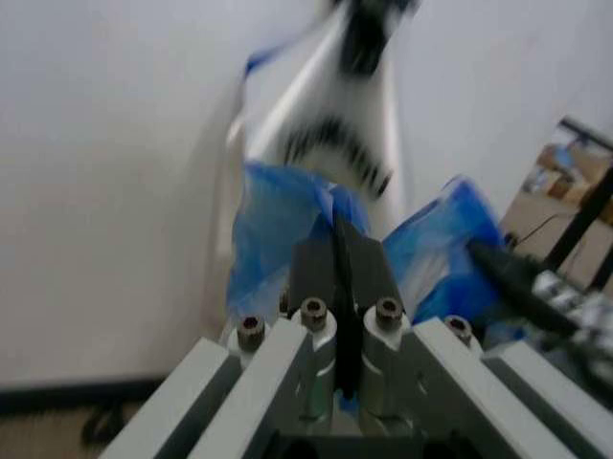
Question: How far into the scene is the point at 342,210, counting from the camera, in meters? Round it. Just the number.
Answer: 0.13

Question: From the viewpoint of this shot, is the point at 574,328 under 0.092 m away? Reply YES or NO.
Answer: NO.

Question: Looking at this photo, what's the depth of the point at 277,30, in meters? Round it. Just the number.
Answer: 0.36

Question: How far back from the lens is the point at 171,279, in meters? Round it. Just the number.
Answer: 0.46

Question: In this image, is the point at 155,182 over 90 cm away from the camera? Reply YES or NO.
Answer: NO.

